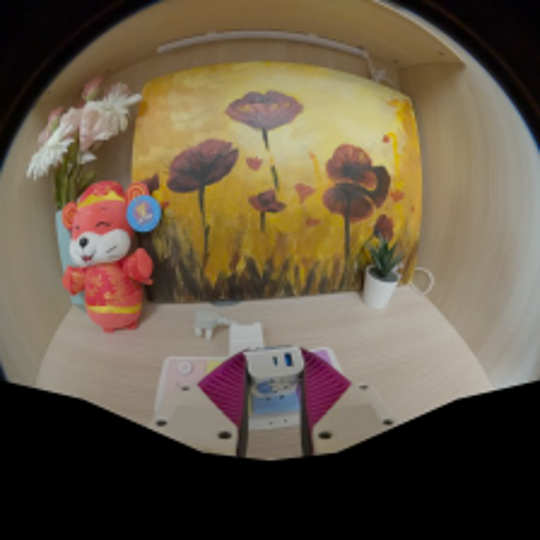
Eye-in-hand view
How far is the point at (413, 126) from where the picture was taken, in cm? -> 25.1 centimetres
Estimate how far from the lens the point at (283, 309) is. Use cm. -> 31.9 centimetres
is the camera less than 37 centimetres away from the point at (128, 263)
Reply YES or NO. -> YES
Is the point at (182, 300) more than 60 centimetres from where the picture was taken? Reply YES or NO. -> NO
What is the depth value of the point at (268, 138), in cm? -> 25.3 centimetres
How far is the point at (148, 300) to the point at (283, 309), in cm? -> 22.9 centimetres
